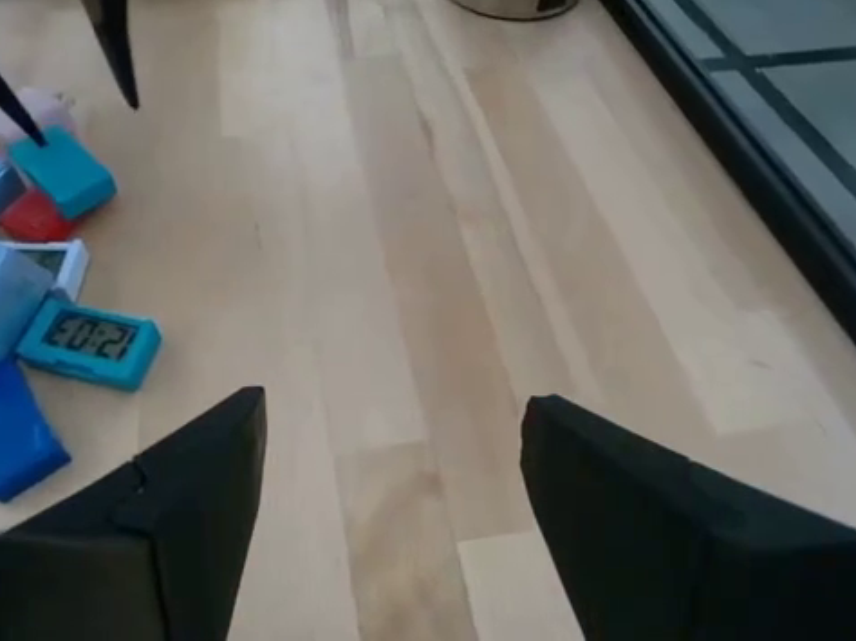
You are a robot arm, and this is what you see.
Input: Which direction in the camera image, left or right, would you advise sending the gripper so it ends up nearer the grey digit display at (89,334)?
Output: left
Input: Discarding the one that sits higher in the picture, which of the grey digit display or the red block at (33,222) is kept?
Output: the grey digit display
